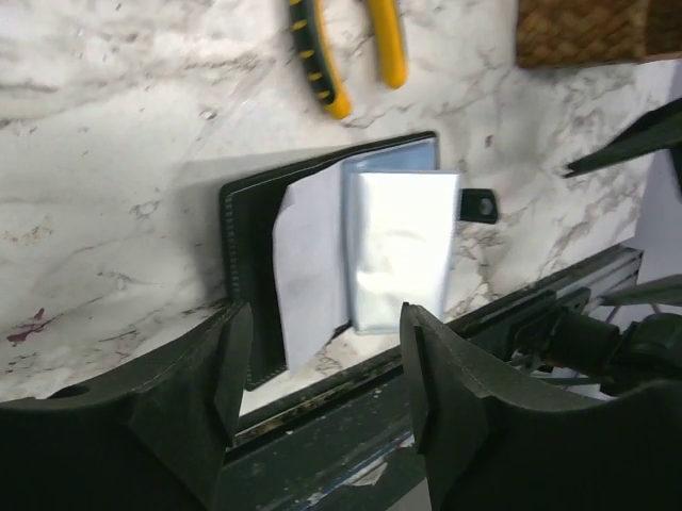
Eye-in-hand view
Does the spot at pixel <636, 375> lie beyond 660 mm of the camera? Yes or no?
No
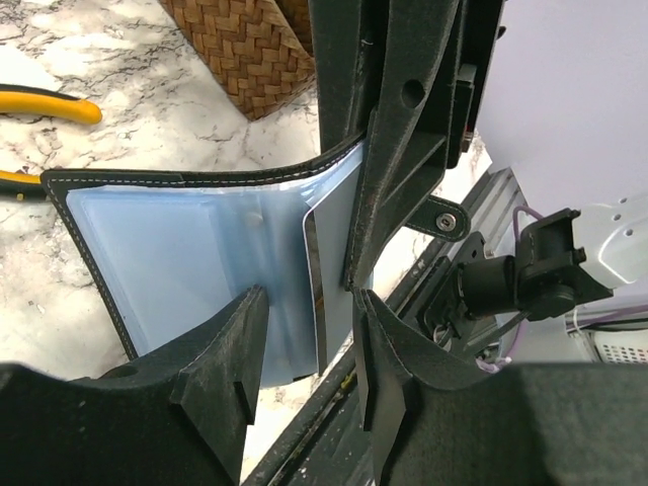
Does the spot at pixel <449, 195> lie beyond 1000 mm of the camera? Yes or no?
No
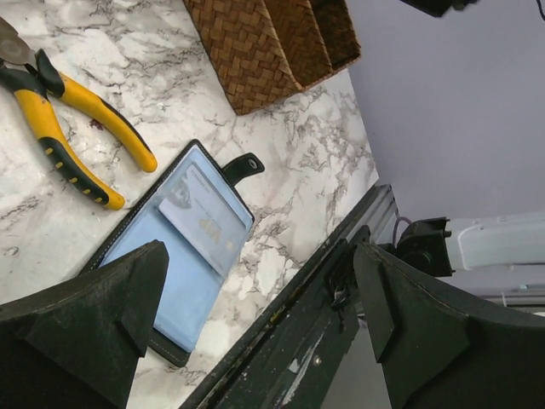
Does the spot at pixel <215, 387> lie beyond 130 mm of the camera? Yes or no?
Yes
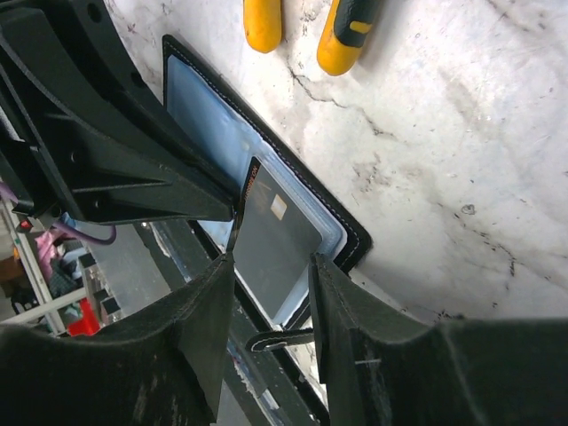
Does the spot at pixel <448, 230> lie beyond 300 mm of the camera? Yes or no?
No
